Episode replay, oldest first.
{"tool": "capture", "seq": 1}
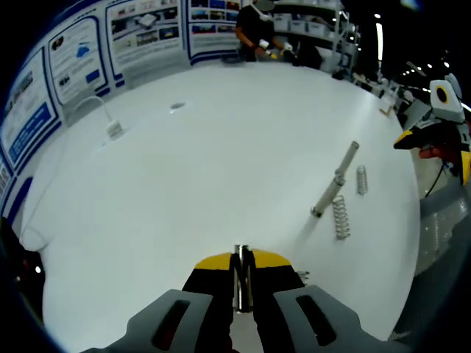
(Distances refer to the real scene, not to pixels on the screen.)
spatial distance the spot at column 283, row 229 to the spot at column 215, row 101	34.1cm
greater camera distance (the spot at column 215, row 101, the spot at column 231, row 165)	the spot at column 215, row 101
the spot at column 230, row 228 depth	15.0cm
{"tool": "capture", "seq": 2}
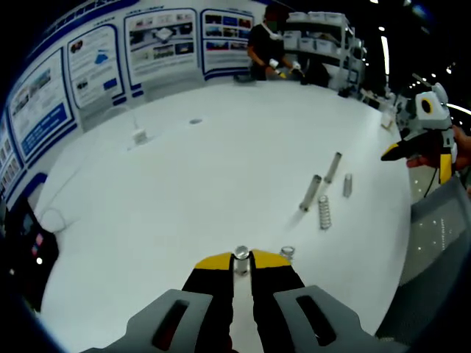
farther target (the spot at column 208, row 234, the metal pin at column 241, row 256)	the spot at column 208, row 234
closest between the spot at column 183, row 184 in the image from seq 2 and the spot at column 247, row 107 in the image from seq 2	the spot at column 183, row 184 in the image from seq 2
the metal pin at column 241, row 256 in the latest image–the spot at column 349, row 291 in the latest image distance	14.6cm
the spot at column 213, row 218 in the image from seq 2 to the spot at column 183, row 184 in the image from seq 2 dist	8.5cm
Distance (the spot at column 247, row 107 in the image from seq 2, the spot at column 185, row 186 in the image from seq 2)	41.1cm
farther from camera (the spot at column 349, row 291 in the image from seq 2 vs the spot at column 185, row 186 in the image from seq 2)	the spot at column 185, row 186 in the image from seq 2
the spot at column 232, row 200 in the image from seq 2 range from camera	22.1cm
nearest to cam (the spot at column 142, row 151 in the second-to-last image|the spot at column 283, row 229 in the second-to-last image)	the spot at column 283, row 229 in the second-to-last image
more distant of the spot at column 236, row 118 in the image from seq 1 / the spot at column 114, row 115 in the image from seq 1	the spot at column 114, row 115 in the image from seq 1
